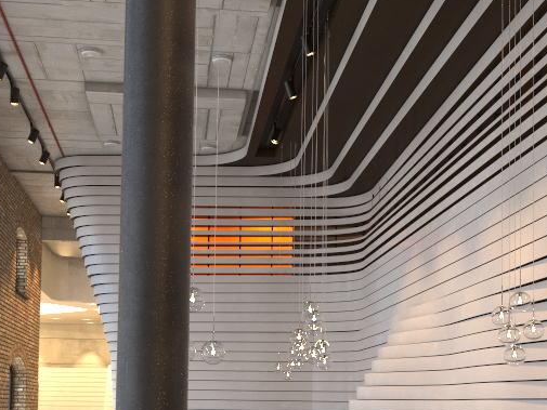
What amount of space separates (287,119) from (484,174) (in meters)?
5.70

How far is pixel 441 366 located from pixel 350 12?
423 centimetres

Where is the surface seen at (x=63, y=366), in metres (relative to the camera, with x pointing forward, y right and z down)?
(37.49, -8.37, 6.38)

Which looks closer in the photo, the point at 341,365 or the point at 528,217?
the point at 528,217

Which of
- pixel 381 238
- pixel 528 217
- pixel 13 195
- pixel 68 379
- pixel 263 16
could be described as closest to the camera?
pixel 528 217

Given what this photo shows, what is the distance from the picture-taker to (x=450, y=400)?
36.2ft

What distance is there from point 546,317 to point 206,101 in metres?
7.23

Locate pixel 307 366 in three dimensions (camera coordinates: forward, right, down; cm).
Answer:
(1716, 61, 292)

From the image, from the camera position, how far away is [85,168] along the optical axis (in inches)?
713

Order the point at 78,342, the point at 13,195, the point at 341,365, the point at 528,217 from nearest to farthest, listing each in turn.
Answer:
1. the point at 528,217
2. the point at 341,365
3. the point at 13,195
4. the point at 78,342

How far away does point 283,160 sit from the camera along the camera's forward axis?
1756 cm

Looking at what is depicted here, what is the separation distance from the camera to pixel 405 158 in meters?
14.6

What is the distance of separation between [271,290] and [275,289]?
0.27ft

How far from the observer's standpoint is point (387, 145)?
14.5 meters

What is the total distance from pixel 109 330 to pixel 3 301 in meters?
2.30

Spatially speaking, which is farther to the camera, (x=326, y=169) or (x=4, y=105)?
(x=326, y=169)

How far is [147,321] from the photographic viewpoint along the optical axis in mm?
4824

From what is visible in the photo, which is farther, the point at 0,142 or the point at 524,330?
the point at 0,142

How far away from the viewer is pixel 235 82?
1414cm

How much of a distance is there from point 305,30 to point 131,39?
279 inches

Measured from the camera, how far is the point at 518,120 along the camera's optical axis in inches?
376

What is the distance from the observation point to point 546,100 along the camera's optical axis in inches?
351

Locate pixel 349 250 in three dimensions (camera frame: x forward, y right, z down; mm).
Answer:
(17208, 1360, 819)
